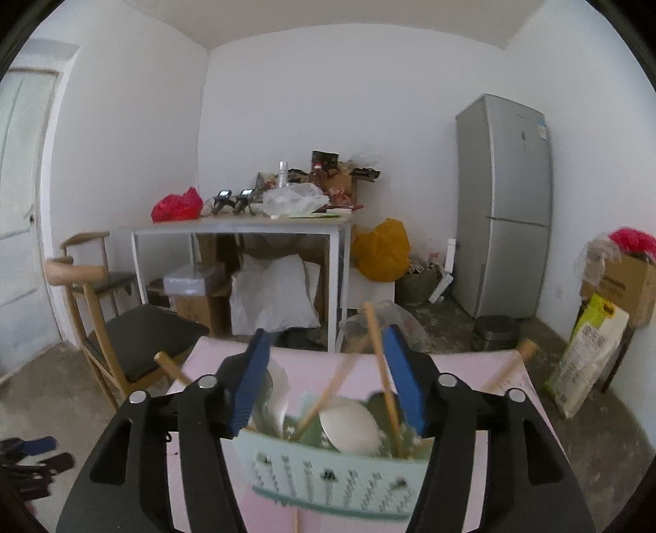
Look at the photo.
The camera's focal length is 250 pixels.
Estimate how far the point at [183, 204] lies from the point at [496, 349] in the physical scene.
Roughly 1.82 m.

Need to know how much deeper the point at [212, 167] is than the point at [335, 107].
0.33 m more distance.

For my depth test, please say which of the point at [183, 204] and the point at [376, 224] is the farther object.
The point at [376, 224] is further.

